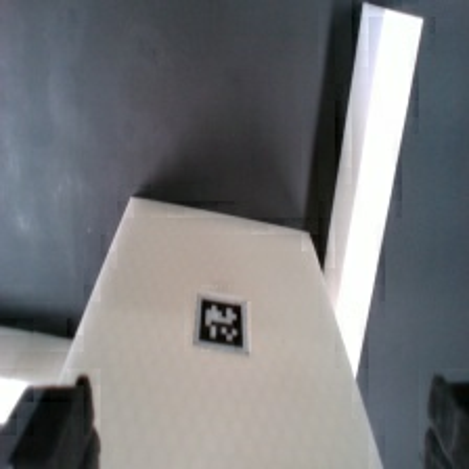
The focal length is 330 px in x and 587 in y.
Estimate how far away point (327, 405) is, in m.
0.127
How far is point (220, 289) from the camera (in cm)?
16.5
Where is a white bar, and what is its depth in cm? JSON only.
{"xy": [388, 40], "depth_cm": 17.2}
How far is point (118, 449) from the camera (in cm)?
10.4
